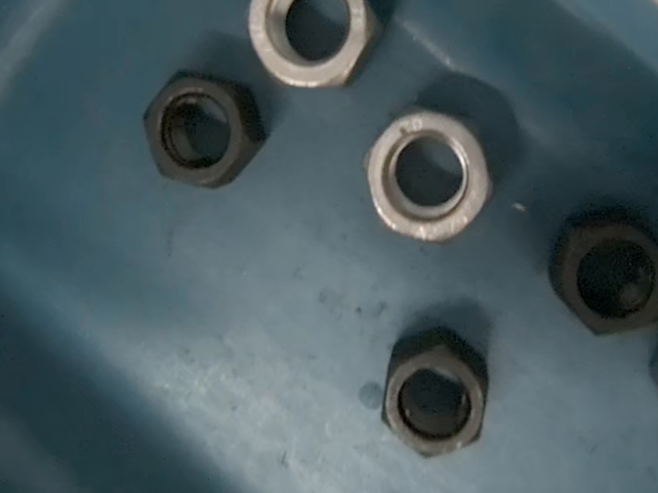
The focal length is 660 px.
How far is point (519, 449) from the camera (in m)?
0.144
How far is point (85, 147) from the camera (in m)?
0.147
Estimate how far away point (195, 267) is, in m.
0.147
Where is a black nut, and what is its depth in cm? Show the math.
Location: (203, 123)
Edge pixels: (144, 116), (260, 145)
Size in the image = √((260 − 144)² + (145 − 116)²) = 120 px
Actual size ≈ 2.4 cm
Depth = focal length × actual size / size in the image = 660 × 2.4 / 120 = 13.2 cm
